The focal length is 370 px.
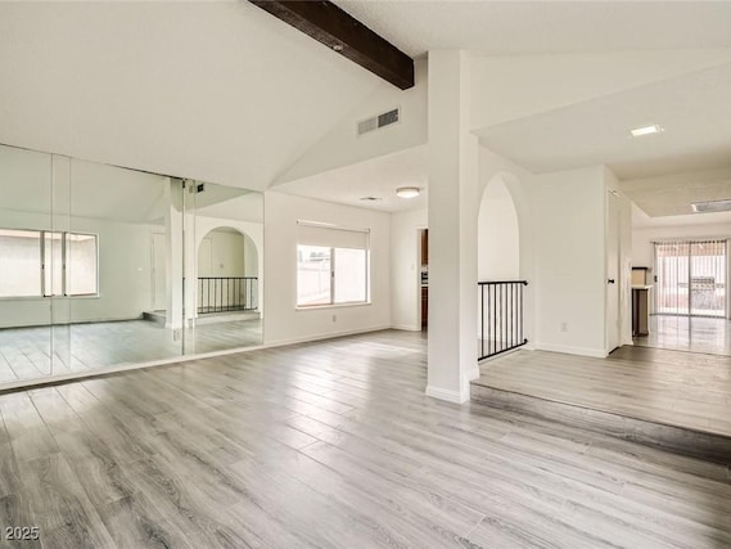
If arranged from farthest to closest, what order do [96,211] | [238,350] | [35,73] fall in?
[238,350]
[96,211]
[35,73]

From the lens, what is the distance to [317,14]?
2.93 m

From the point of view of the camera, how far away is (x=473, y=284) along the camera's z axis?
3503mm

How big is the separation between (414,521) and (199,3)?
4040 mm

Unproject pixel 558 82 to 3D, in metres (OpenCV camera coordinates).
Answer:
(1.54, -1.52, 2.88)

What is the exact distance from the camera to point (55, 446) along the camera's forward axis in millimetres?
2613

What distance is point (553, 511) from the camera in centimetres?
180

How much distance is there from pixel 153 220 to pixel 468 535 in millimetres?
5085

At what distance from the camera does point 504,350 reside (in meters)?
4.52

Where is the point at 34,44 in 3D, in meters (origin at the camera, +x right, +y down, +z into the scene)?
(-2.71, -1.88, 3.11)

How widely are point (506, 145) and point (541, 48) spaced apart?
3.31 feet

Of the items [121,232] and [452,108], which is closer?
[452,108]

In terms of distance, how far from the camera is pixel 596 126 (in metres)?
3.18

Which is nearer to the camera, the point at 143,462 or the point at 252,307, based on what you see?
the point at 143,462

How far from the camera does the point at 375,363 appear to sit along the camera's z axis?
4877mm

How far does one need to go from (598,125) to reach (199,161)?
459 cm

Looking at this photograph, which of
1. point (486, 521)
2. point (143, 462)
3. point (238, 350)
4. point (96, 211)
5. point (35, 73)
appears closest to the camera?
point (486, 521)

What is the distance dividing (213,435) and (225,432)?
80 mm

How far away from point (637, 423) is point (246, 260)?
5239 millimetres

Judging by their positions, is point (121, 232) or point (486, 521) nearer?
point (486, 521)

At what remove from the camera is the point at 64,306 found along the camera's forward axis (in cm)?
433

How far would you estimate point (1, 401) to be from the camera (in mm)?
3561

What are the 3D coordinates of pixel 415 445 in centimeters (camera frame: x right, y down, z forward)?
(35, 118, 253)
